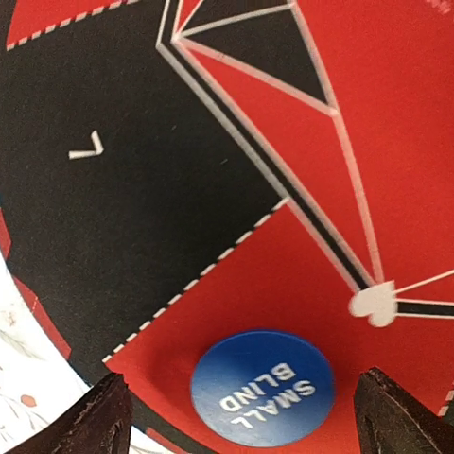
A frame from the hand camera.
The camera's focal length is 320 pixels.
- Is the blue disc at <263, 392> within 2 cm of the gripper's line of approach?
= Yep.
